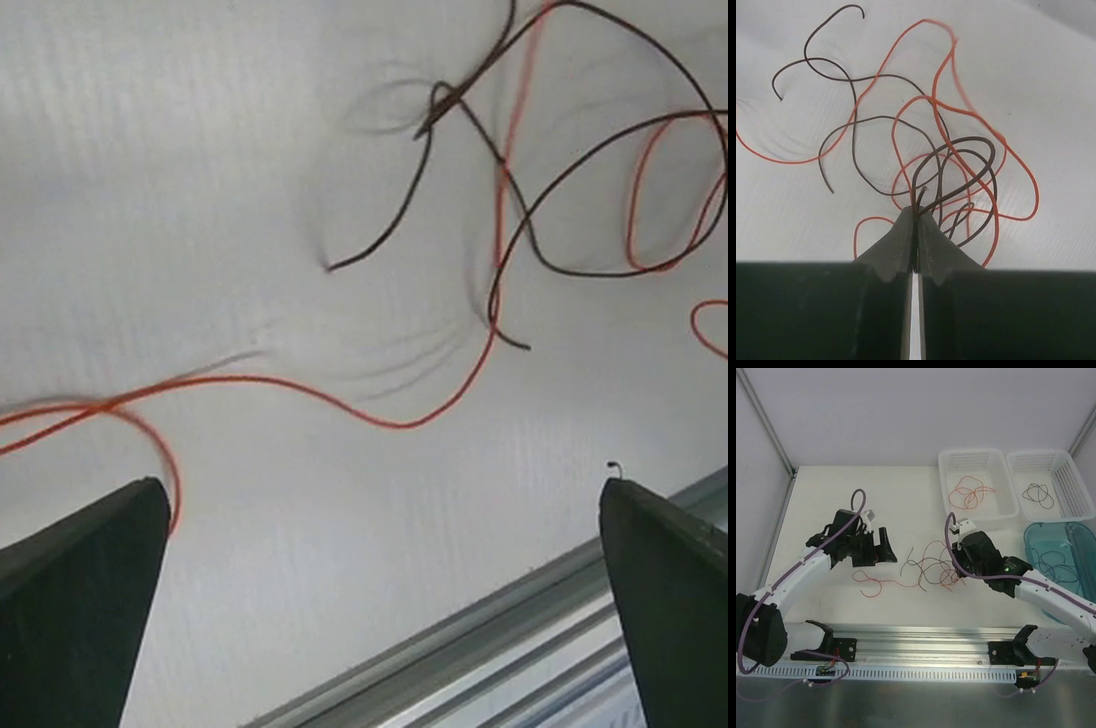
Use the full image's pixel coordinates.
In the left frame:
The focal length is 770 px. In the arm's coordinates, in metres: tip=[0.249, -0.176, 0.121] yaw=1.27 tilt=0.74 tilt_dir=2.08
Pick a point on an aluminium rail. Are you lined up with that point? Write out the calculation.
Aluminium rail: at (542, 636)
Going straight down, the gripper lands at: (163, 355)
Gap right in the image: about 0.185 m
Gap up in the image: about -0.185 m
Image right, in the arm's axes = (cos(yaw), sin(yaw)) = (cos(1.27), sin(1.27)) = (0.296, 0.955)
Image up, in the arm's axes = (-sin(yaw), cos(yaw)) = (-0.955, 0.296)
Move = gap right * image right + gap up * image up = 0.185 * (0.296, 0.955) + (-0.185) * (-0.955, 0.296) = (0.231, 0.122) m
Goal = tip + move = (0.249, -0.176) + (0.231, 0.122) = (0.480, -0.054) m
Length of the move = sqrt(0.231^2 + 0.122^2) = 0.261 m
Lined up (within 0.02 m)? 0.261 >= 0.02, so no
